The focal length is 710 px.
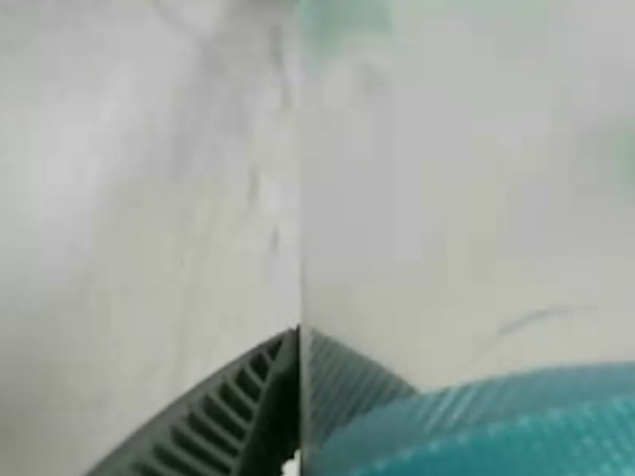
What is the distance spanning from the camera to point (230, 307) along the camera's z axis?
0.865 ft

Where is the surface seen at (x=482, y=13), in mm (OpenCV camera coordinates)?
(49, -67, 210)

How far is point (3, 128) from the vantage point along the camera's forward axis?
0.252 metres

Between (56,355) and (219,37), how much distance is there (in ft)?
0.432

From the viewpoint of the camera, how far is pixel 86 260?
0.262 metres

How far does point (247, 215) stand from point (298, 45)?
6.2cm

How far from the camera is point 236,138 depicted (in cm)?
24.9

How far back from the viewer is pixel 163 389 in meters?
0.272

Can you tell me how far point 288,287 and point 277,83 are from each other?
0.240ft

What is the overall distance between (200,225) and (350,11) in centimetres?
9.2

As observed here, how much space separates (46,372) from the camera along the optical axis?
27.3 centimetres

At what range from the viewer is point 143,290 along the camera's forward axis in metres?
0.264

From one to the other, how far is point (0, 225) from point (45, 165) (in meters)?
0.028

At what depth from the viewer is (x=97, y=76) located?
0.808 feet

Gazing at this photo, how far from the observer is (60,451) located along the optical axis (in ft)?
0.921

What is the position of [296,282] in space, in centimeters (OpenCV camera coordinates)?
(-0.7, 1.6, 26.0)

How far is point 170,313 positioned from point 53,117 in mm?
80

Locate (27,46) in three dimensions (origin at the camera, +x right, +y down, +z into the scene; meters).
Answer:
(-0.098, -0.065, 0.245)
